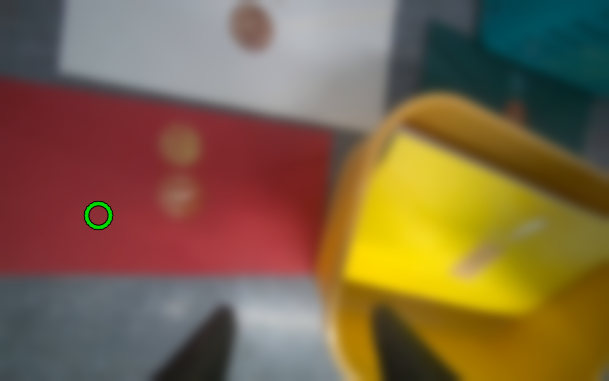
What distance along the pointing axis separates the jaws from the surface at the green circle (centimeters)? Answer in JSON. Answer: {"estimate_cm": 5.6}
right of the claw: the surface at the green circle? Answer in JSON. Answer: {"estimate": false}
